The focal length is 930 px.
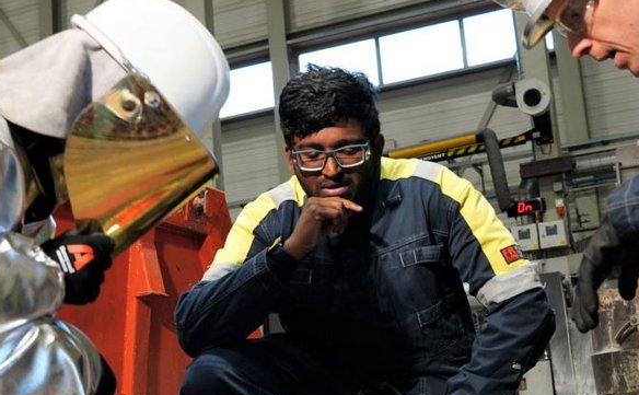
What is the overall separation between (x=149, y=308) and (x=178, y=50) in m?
1.72

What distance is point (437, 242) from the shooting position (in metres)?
2.44

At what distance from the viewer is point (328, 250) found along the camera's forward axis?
249cm

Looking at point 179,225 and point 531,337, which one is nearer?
point 531,337

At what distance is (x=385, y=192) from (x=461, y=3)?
9110 mm

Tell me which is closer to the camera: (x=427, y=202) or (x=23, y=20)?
(x=427, y=202)

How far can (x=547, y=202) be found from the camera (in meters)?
8.97

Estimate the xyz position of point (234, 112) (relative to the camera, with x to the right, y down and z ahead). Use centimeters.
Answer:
(-111, -112, 1229)

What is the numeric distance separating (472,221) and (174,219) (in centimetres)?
145

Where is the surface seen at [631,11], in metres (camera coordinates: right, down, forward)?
(0.53, -0.32, 1.60)

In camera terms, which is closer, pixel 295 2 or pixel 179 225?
pixel 179 225

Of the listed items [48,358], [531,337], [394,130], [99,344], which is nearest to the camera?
[48,358]

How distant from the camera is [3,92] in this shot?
1566 mm

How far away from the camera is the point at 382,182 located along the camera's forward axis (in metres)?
2.57

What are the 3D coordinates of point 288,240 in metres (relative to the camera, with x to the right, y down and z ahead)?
(-0.08, 0.10, 2.28)

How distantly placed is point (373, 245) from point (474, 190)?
1.04 ft

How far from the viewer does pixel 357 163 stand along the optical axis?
2.37 m

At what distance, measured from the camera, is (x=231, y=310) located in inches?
91.6

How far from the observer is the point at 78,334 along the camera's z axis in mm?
1620

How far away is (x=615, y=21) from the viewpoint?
63.7 inches

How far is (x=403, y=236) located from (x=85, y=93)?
3.50 feet

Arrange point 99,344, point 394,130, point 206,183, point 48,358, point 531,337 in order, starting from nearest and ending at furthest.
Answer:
1. point 48,358
2. point 206,183
3. point 531,337
4. point 99,344
5. point 394,130

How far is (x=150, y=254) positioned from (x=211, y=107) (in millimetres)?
1605
